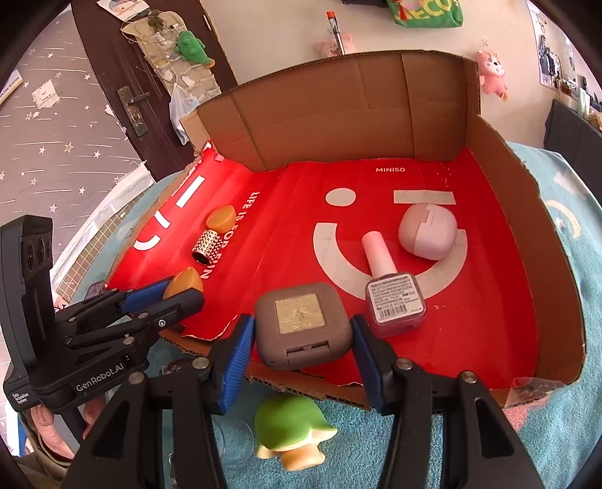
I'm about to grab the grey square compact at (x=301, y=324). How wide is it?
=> 4.6 centimetres
